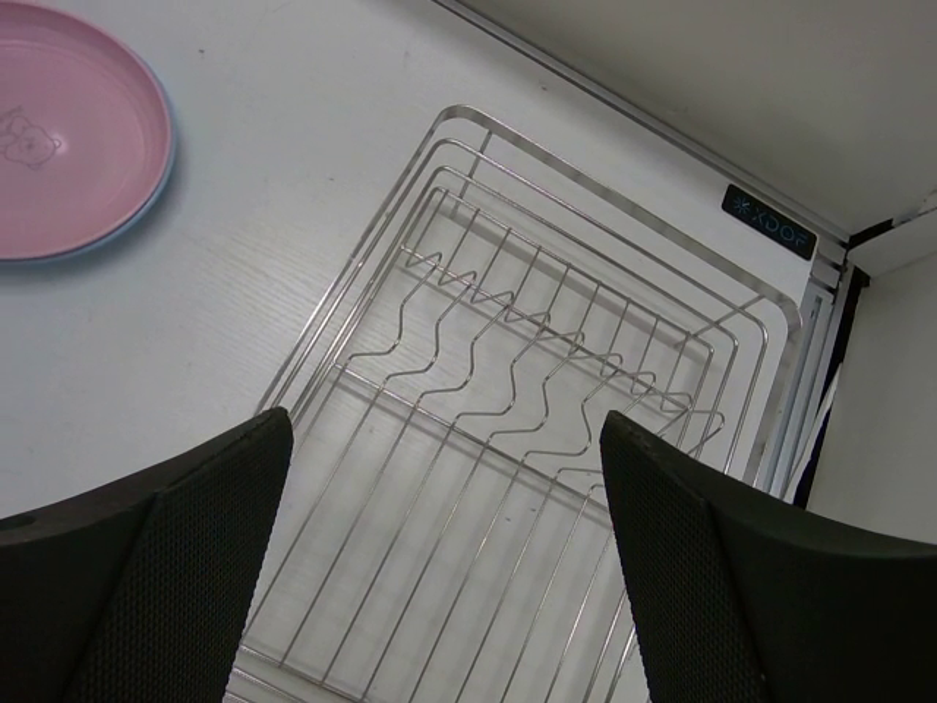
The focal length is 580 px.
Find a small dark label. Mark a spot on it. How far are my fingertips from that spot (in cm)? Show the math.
Where the fingertips would meet: pixel (444, 424), depth: about 14.9 cm
Small dark label: pixel (769, 220), depth: about 56.7 cm
Ahead = object depth - fingertip depth = 56.7 - 14.9 = 41.8 cm
Right of the fingertips: about 30.6 cm
Down from the fingertips: about -15.6 cm
Distance = sqrt(ahead^2 + right^2 + down^2) = sqrt(41.8^2 + 30.6^2 + (-15.6)^2) = 54.1 cm
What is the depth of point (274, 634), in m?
0.396
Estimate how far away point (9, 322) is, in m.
0.397
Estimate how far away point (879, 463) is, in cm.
51.3
